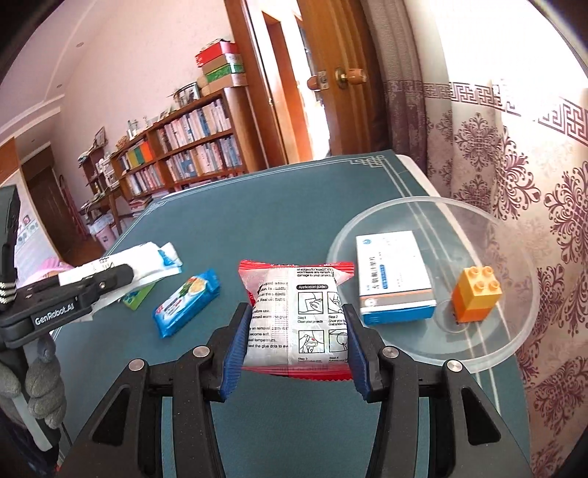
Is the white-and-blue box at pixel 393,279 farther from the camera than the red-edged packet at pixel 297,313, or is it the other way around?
white-and-blue box
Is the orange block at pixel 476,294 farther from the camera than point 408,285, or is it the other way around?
point 408,285
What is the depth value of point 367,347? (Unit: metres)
0.078
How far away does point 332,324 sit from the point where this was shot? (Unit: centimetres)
9.8
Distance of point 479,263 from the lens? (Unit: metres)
0.195
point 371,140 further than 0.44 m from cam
yes
